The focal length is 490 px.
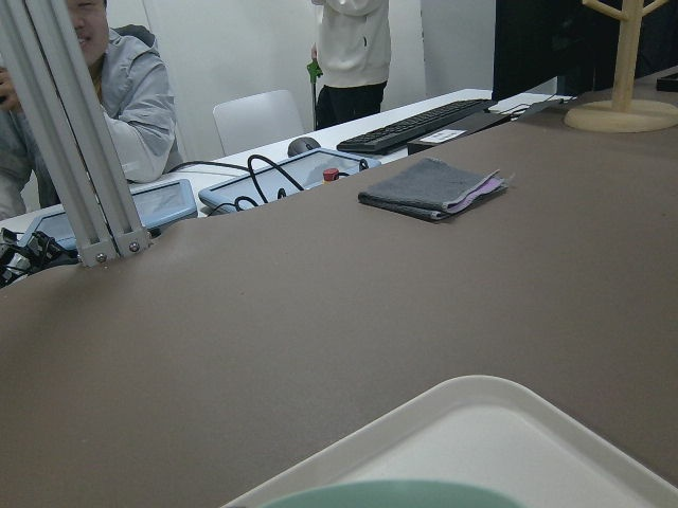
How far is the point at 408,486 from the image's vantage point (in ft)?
0.75

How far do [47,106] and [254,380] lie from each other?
32.2 centimetres

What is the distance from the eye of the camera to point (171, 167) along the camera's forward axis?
123.4cm

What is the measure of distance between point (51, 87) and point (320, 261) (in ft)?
0.93

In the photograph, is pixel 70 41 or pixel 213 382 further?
pixel 70 41

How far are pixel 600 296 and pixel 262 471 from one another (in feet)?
0.83

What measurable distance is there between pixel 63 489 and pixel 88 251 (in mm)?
290

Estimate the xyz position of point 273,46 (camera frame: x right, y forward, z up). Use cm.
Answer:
(-33.7, 252.7, 108.3)

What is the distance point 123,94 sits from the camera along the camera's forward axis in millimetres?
1172

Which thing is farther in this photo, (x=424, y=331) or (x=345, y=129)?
(x=345, y=129)

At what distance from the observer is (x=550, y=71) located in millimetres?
887

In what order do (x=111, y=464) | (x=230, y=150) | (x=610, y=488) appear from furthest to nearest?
(x=230, y=150)
(x=111, y=464)
(x=610, y=488)

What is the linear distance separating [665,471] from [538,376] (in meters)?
0.08

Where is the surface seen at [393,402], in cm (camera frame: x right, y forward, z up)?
(3.1, 28.0, -8.3)

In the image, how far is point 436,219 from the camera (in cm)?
49.2

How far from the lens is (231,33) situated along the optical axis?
2418 millimetres

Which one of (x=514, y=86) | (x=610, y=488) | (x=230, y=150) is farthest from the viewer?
(x=230, y=150)

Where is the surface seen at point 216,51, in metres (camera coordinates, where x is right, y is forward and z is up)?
(-0.602, 2.414, 1.009)

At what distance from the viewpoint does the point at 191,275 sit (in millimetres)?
456

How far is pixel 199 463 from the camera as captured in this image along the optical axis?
26.1 cm

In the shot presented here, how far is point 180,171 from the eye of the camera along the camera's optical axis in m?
1.18

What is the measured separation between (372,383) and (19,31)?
15.99 inches

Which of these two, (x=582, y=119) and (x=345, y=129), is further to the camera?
(x=345, y=129)
